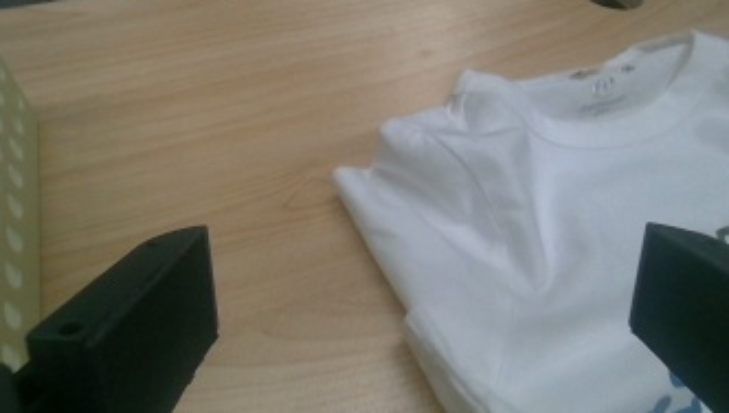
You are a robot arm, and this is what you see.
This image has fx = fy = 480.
Please tell me whether point [225, 110] or point [36, 291] is farther from the camera.
Point [225, 110] is the farther one.

Please tell me whether point [528, 45] or point [387, 220] is farther from the camera.
Point [528, 45] is the farther one.

Please tell me whether point [416, 31] or point [561, 335] is farther from the camera.
Point [416, 31] is the farther one.

